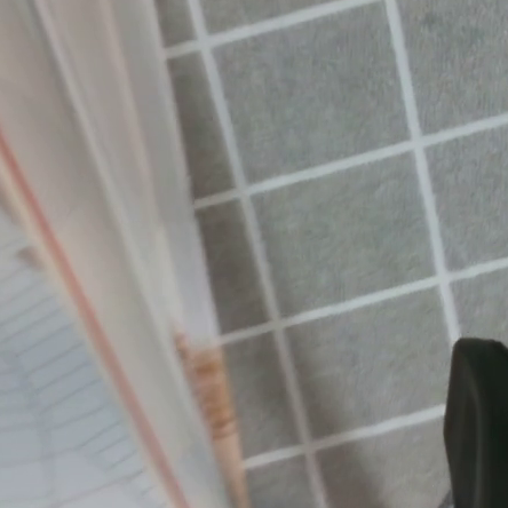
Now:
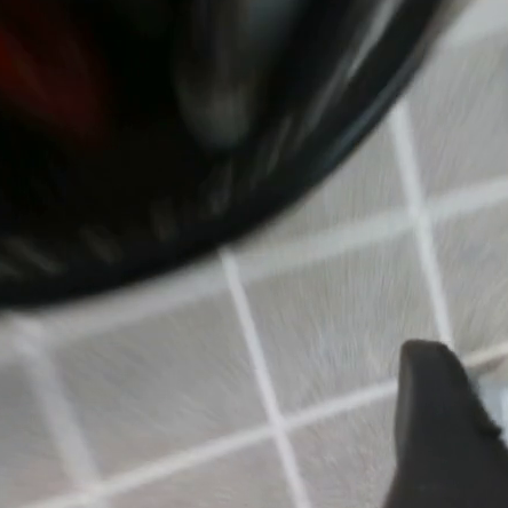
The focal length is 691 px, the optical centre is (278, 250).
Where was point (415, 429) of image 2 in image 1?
on the gripper
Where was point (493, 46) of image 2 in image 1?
out of view
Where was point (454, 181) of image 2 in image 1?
out of view
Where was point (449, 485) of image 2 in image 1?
on the gripper
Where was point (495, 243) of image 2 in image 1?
out of view
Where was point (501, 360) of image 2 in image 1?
out of view
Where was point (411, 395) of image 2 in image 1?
on the gripper
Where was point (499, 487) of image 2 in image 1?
on the gripper
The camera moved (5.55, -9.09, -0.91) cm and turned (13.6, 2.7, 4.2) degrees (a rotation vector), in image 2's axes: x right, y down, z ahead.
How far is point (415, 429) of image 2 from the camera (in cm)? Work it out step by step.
Same point in image 1: it moves with the camera, so can't triangulate
Depth by eye ~ 8.3 cm
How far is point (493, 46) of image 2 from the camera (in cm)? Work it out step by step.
Same point in image 1: out of view, so can't triangulate
Depth by eye ~ 18.9 cm
